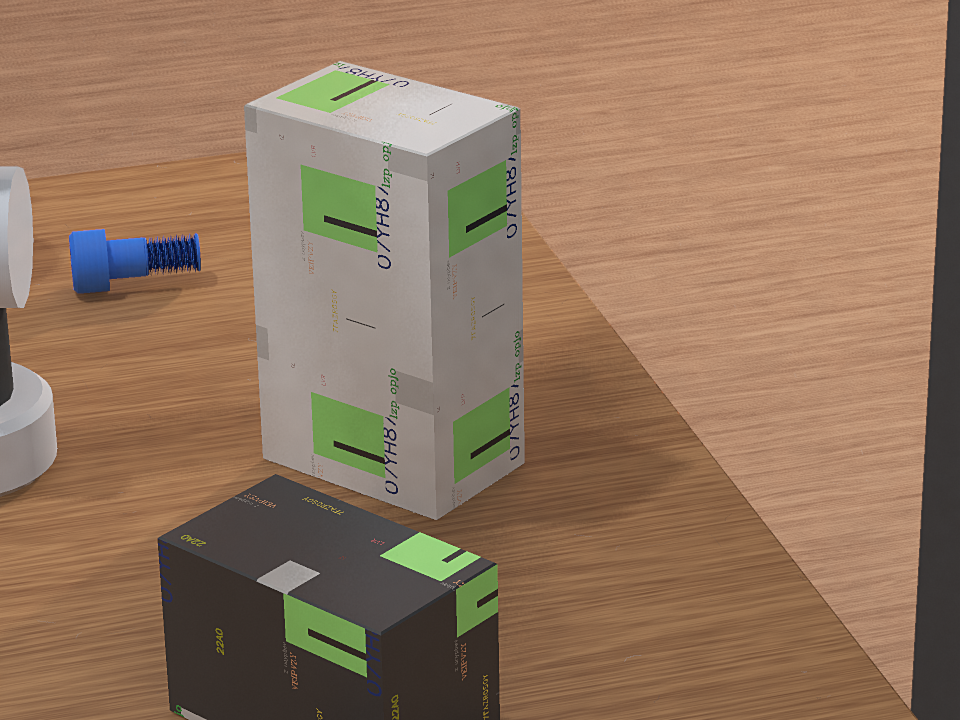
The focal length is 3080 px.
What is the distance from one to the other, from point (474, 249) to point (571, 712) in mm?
214

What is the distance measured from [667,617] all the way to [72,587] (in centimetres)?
24.6

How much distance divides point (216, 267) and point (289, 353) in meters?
0.233

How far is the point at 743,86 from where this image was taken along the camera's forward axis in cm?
346.1

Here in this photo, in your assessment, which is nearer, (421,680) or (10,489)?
(421,680)

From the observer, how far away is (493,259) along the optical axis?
4.272 feet

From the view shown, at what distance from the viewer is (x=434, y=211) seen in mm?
1258

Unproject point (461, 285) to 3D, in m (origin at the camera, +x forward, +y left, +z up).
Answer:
(1.288, 0.008, 0.031)

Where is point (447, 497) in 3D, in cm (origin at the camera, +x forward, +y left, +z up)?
(132.1, 1.4, -5.9)

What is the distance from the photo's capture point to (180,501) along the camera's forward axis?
1.339 m

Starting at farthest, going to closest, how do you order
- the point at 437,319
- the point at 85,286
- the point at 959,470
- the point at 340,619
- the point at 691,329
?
1. the point at 691,329
2. the point at 959,470
3. the point at 85,286
4. the point at 437,319
5. the point at 340,619

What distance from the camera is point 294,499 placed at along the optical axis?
3.862 feet

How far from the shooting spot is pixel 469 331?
1302mm

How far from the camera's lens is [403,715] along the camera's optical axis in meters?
1.112

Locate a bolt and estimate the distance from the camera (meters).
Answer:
(126, 258), 1.524 meters

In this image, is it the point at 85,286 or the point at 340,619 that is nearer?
the point at 340,619

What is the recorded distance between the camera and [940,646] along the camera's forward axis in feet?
6.387

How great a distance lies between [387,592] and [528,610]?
14.9cm
